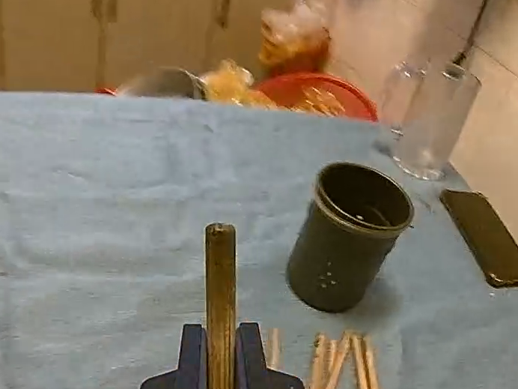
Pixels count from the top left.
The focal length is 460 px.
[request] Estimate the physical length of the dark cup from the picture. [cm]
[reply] Around 12.4 centimetres long.
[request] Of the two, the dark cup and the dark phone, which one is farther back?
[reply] The dark phone lies farther out.
